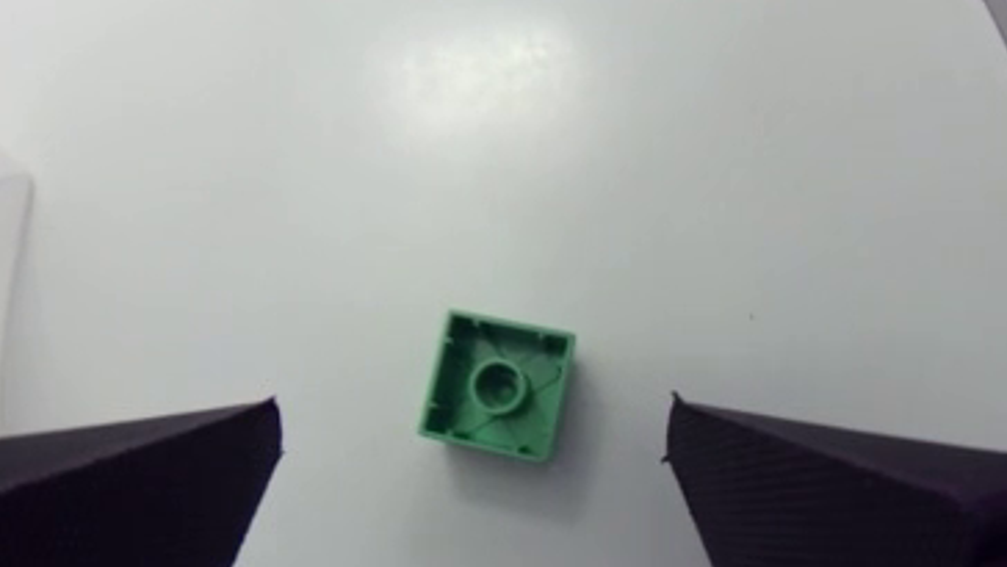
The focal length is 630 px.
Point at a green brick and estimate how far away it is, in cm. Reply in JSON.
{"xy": [493, 399], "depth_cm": 15.1}
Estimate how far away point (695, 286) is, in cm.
16.5
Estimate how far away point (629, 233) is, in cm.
17.3
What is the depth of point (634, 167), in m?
0.18
